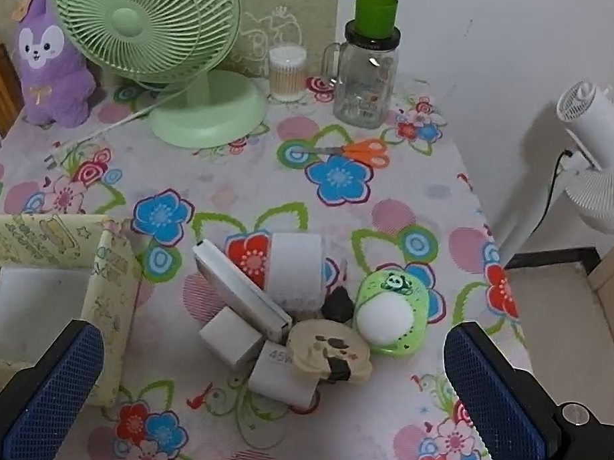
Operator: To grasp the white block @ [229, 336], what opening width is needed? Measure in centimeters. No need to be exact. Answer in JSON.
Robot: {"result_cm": 5}
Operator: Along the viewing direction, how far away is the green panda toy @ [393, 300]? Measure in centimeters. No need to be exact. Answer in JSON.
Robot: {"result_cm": 37}
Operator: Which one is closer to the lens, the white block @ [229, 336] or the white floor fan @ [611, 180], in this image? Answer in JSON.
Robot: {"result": "white block"}
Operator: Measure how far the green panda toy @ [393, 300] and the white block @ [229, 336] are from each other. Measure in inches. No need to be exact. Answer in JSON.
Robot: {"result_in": 6}
